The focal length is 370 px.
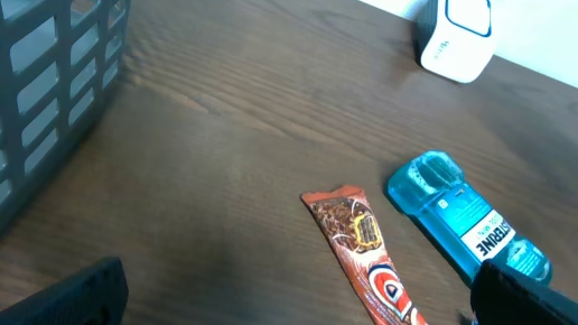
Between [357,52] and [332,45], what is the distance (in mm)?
36

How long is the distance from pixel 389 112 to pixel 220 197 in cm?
22.3

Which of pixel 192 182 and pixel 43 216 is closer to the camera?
pixel 43 216

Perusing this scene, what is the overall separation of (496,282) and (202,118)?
0.26 metres

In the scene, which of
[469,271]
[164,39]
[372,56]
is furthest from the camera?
[372,56]

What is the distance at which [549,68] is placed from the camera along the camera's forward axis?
626 millimetres

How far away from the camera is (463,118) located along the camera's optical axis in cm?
44.2

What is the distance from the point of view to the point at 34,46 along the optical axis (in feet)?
0.48

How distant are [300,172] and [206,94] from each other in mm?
108

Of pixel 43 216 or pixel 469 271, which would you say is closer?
pixel 43 216

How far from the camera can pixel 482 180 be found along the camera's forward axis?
1.232ft

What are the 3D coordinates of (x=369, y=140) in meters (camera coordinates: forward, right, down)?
(0.356, 0.079, -0.022)

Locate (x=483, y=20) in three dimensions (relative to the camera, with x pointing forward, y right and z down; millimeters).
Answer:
(473, 261, -190)

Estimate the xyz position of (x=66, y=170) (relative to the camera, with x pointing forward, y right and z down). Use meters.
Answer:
(0.237, -0.144, 0.005)

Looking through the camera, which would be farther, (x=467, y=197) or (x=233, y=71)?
(x=233, y=71)

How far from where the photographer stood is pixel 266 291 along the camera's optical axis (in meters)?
0.23

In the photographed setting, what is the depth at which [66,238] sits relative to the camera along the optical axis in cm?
21.3

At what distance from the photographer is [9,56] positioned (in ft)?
0.41

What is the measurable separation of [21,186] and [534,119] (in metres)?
0.59

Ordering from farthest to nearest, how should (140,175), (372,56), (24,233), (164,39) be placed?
(372,56)
(164,39)
(140,175)
(24,233)

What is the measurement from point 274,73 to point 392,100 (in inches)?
5.58

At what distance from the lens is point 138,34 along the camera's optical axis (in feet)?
1.12

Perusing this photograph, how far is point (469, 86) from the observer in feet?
1.64
